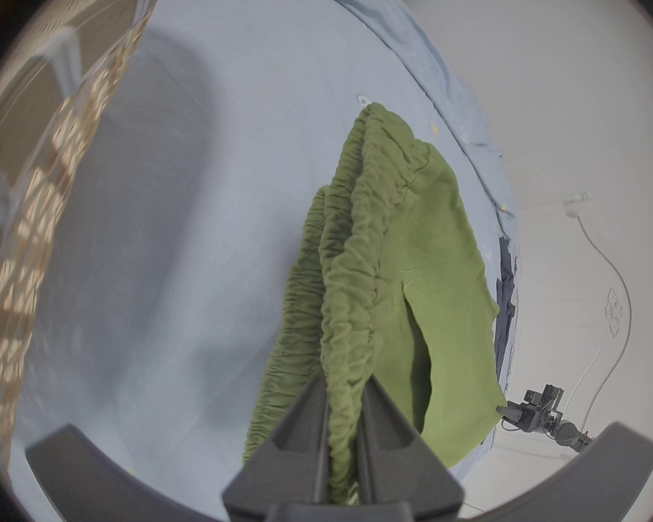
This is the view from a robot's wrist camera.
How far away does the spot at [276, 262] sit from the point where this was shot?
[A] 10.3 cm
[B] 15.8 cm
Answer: [A] 10.3 cm
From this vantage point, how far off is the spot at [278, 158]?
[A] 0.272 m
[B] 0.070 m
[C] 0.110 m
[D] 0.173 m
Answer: [C] 0.110 m
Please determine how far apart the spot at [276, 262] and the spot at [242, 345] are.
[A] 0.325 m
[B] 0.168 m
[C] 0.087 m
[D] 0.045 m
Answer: [D] 0.045 m
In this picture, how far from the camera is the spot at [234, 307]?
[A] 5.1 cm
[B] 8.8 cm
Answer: [B] 8.8 cm
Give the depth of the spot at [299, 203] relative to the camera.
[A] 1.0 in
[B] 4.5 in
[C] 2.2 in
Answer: [B] 4.5 in
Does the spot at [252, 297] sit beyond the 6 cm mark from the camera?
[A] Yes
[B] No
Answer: [A] Yes
